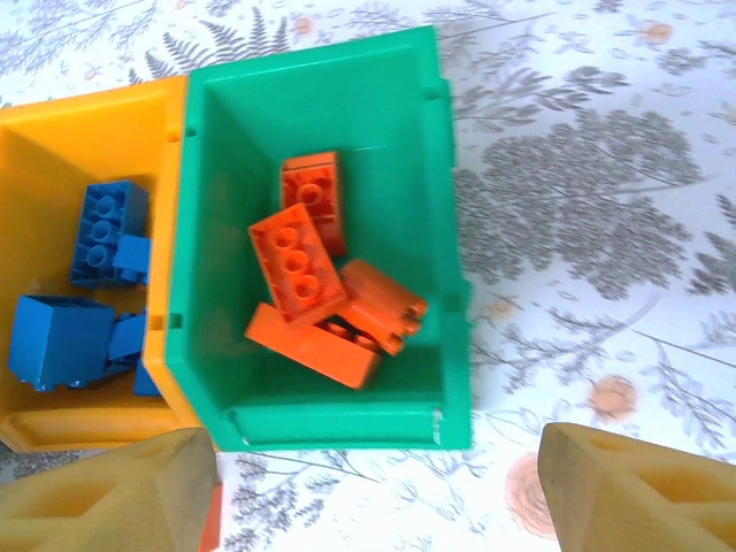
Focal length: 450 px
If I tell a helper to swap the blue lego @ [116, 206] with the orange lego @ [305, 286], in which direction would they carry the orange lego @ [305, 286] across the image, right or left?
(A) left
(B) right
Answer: (A) left
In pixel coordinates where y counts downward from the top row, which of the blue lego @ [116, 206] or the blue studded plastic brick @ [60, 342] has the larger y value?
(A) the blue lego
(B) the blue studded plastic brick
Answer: (B) the blue studded plastic brick
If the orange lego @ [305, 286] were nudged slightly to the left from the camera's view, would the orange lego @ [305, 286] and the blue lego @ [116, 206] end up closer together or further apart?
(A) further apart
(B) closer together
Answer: (B) closer together
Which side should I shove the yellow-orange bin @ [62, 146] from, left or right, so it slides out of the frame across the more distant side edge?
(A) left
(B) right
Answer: (A) left
